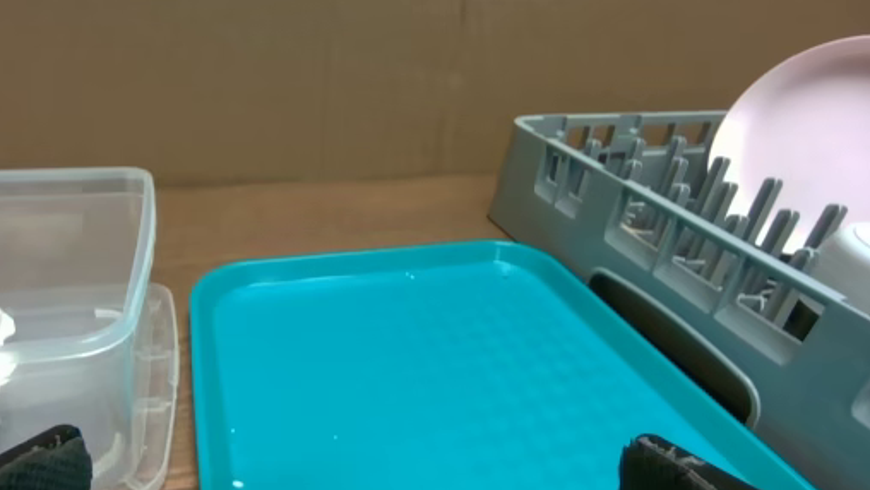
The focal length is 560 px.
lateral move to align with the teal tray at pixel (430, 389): Right by 4.6 centimetres
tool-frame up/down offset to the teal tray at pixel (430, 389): Down by 15.5 centimetres
